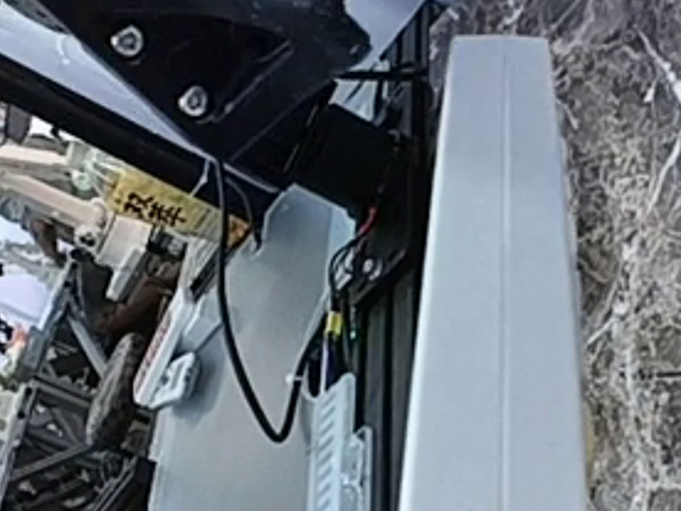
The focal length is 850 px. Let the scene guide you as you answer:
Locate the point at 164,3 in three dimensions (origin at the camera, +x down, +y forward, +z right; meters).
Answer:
(-0.046, 0.151, -0.034)

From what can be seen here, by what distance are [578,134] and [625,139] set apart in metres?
0.040

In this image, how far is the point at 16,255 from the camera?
329.1 centimetres

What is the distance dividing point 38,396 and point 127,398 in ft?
3.838

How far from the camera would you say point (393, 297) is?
52.2cm

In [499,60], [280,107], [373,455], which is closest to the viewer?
[499,60]

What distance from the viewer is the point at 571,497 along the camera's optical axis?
0.263 ft

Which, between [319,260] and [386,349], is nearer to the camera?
[386,349]

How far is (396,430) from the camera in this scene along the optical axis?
446 mm

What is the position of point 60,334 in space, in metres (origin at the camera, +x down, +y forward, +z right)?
(0.300, 3.099, -1.066)

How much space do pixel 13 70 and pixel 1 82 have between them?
0.057 ft

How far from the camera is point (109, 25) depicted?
6.81 inches

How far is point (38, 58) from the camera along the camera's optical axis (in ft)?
2.603

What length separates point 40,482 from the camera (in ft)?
10.213

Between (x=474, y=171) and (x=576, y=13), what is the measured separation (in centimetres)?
38.1

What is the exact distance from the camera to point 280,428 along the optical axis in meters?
0.600

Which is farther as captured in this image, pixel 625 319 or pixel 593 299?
pixel 593 299

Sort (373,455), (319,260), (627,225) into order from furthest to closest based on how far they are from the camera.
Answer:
(319,260), (373,455), (627,225)

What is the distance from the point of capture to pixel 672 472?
0.855 ft

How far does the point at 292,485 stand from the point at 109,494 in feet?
1.549

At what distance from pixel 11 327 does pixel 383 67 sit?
2.895 meters

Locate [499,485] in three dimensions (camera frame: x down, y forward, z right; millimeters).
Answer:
(23, 83, 16)

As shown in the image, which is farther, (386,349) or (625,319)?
(386,349)
